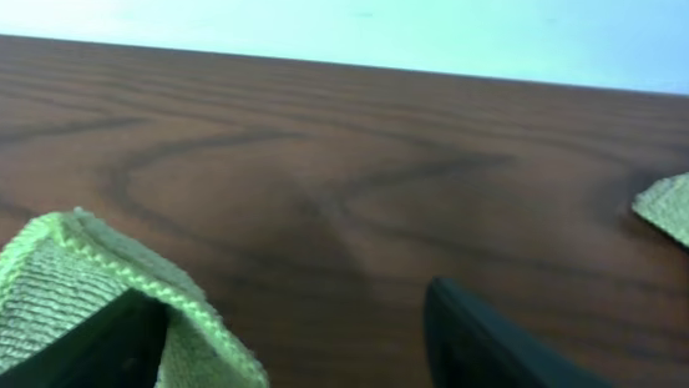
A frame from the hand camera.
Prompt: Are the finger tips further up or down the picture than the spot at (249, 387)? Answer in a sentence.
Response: The finger tips are further up in the picture.

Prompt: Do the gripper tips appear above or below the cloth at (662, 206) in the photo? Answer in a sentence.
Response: In the photo, the gripper tips are below the cloth at (662, 206).

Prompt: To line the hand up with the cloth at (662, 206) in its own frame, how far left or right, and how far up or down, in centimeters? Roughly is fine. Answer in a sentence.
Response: Move the gripper 16 centimeters to the right and 2 centimeters down.

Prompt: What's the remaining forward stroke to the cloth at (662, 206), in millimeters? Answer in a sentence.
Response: The approach depth from the fingertips to the cloth at (662, 206) is about 82 millimeters.

